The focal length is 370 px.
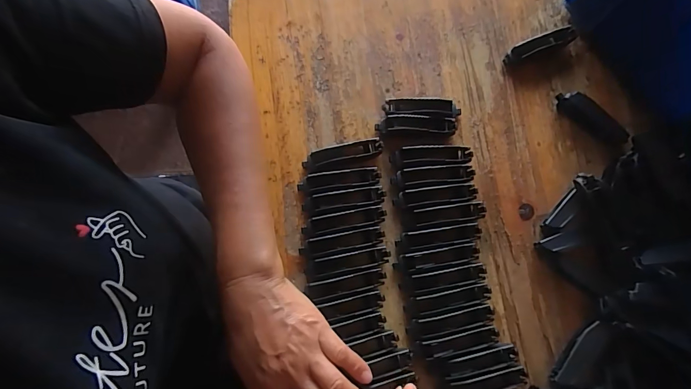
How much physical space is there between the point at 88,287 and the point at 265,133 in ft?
0.64

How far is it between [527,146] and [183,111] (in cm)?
31.7

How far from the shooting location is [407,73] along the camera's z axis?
14.66 inches

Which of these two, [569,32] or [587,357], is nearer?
[587,357]

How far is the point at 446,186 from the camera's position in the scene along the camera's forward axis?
13.15 inches

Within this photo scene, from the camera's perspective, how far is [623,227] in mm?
315

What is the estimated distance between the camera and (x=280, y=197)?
349 mm

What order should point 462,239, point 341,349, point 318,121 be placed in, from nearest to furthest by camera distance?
point 341,349 < point 462,239 < point 318,121

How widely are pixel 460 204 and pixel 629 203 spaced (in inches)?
5.86

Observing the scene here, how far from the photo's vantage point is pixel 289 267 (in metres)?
0.34

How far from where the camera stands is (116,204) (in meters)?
0.24

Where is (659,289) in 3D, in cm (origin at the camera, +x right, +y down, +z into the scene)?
(25.4, 7.7, 28.6)

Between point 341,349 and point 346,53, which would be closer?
point 341,349

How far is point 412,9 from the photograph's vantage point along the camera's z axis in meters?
0.39

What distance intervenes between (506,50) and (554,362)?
302 millimetres

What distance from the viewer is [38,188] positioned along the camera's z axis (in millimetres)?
196

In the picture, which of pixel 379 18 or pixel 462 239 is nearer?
pixel 462 239

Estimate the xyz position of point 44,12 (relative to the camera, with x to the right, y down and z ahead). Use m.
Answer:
(-0.161, -0.098, 0.204)

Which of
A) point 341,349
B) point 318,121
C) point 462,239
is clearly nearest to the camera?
point 341,349

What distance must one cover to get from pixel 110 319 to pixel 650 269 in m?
0.40

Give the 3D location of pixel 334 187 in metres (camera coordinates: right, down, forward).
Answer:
(-0.009, -0.007, 0.332)

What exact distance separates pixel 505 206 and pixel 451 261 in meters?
0.08

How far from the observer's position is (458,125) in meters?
0.36
